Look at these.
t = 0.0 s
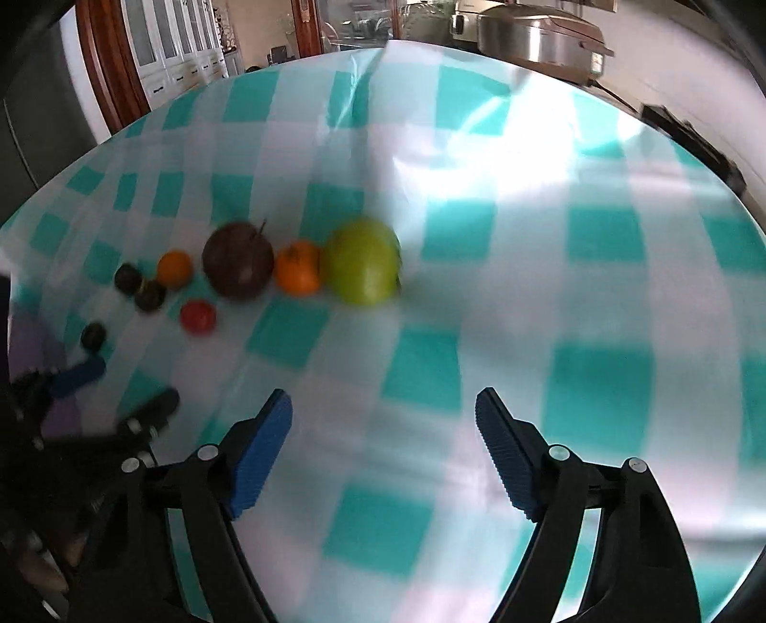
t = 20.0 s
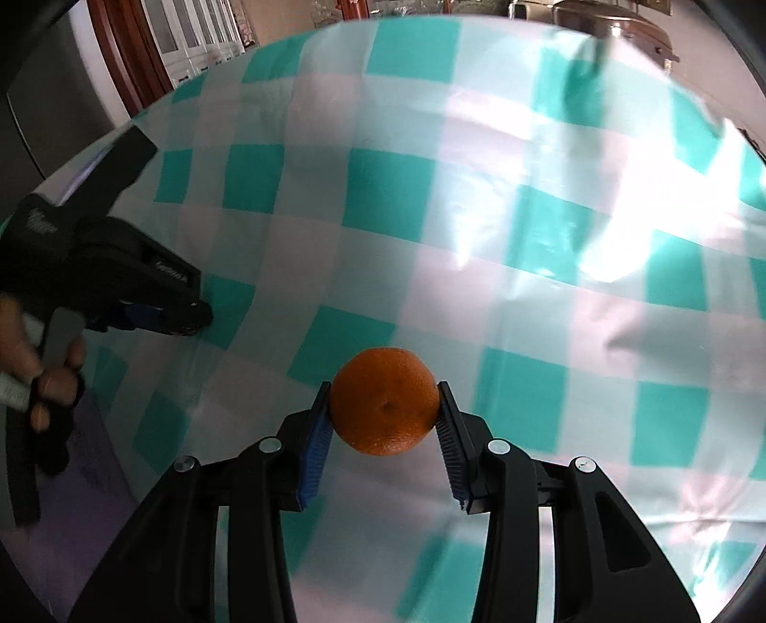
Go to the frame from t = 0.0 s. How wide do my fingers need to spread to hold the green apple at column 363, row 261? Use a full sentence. The breadth of the green apple at column 363, row 261 is about 67mm.
